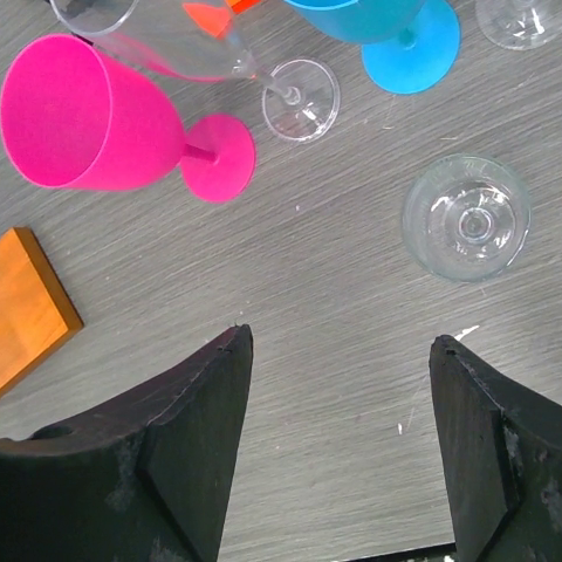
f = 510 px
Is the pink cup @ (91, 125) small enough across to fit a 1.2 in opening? no
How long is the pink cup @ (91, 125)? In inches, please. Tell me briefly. It comes to about 7.0 in.
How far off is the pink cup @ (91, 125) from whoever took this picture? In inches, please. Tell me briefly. Approximately 12.9 in.
